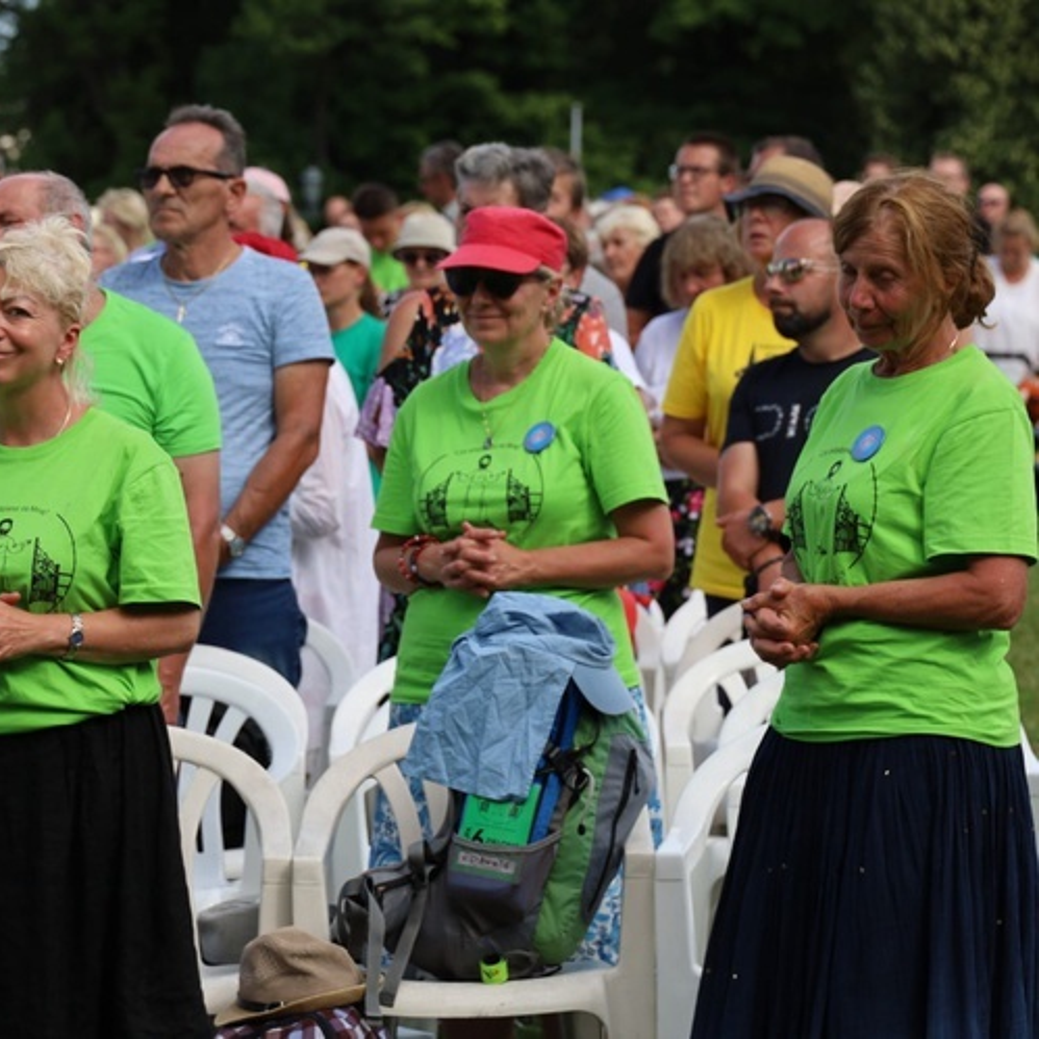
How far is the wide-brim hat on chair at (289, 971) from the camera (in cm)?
766.6
